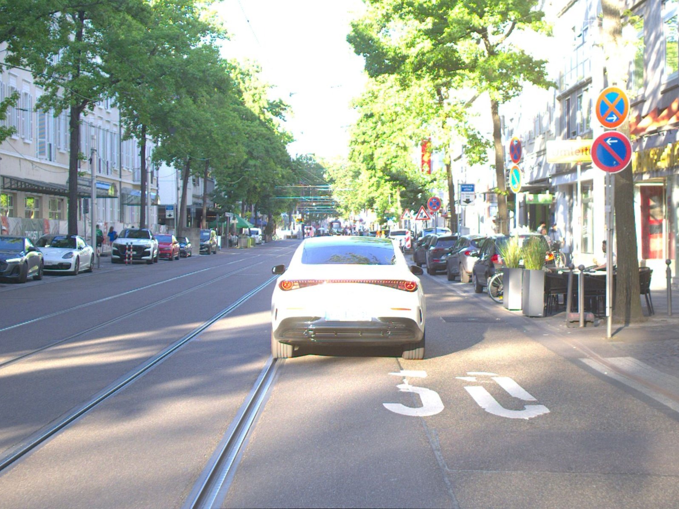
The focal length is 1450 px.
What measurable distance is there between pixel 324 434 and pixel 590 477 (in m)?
2.41

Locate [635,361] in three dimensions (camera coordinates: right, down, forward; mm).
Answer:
(3536, 1266, 17411)

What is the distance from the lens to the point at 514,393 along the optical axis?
1373 cm

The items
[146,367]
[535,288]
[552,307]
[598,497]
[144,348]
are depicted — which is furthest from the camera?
[535,288]

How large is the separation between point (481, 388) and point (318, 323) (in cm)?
253

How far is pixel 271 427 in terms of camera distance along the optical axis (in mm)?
11399

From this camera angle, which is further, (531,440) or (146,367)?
(146,367)

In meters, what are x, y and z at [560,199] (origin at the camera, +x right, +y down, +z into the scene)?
(9.72, -2.41, 63.97)

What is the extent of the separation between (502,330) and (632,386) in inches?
287

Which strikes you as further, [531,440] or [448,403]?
[448,403]

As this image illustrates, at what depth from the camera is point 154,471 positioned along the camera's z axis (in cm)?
934

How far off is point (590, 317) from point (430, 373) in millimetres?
7916

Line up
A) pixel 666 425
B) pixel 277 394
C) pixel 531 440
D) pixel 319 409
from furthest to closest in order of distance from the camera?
pixel 277 394 > pixel 319 409 > pixel 666 425 > pixel 531 440

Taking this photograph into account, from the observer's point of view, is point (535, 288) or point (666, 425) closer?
point (666, 425)

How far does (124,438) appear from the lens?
10781 mm

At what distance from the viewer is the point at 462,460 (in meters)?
9.69

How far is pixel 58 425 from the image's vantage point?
451 inches

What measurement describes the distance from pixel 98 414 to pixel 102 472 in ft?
9.73

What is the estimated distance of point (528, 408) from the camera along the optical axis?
41.4ft

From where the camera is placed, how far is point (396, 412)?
12119mm

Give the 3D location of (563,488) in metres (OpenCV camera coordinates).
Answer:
(1.34, 1.38, 8.69)

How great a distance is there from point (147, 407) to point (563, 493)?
16.6ft

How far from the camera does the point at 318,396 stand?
13319 mm
